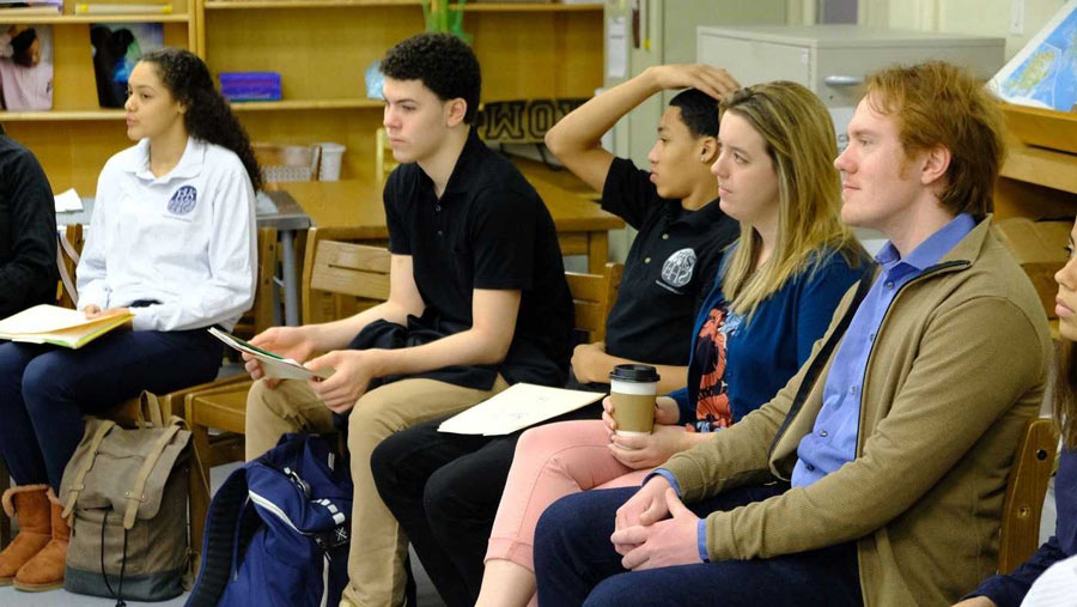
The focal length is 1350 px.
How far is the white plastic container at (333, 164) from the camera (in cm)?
617.2
